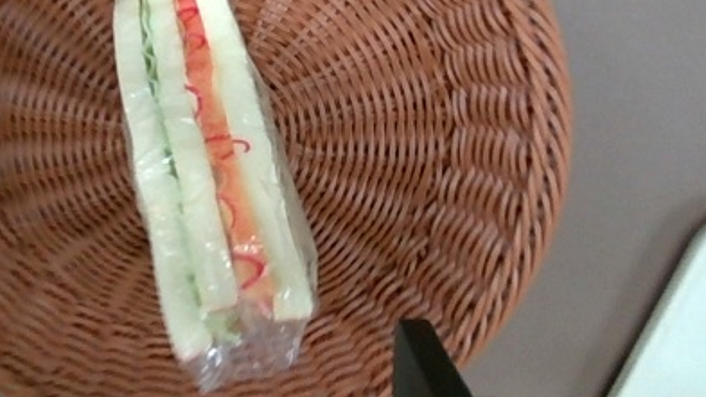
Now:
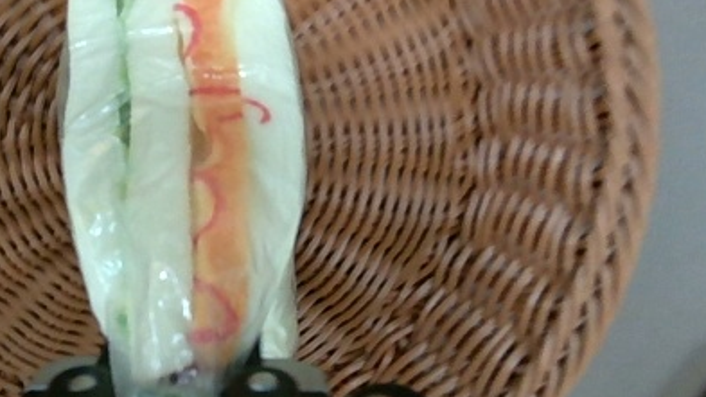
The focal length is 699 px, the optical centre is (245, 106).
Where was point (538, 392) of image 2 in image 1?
[518, 266]
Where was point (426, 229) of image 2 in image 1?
[424, 164]
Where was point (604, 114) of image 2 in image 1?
[525, 58]
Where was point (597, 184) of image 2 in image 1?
[531, 109]
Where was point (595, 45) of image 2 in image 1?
[509, 12]
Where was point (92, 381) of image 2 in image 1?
on the gripper
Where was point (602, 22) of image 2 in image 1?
out of view
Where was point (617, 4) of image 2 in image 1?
out of view
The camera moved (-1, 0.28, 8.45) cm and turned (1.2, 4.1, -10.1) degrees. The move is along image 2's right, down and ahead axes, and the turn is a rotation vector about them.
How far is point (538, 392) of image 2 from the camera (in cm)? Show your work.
Same point in image 1: (518, 266)
Lens distortion: small
Without the rotation = (518, 266) rotated by (-1.2, -4.1, 10.1) degrees = (431, 318)
Parallax in x = 431 - 538 = -107 px
Pixels from centre = 431 - 245 = 186 px
Depth = (focal length · move right - pixels from centre · move ahead) / parallax = (699 · (-1) - 186 · 8.45) / (-107) = (-699 - 1571.7) / (-107) = -2270.7 / (-107) = 21.2 cm
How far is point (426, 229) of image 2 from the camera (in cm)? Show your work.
Same point in image 1: (424, 164)
Lens distortion: small
Without the rotation = (424, 164) rotated by (-1.2, -4.1, 10.1) degrees = (358, 203)
Parallax in x = 358 - 426 = -68 px
Pixels from centre = 358 - 245 = 113 px
Depth = (focal length · move right - pixels from centre · move ahead) / parallax = (699 · (-1) - 113 · 8.45) / (-68) = (-699 - 954.85) / (-68) = -1653.85 / (-68) = 24.3 cm
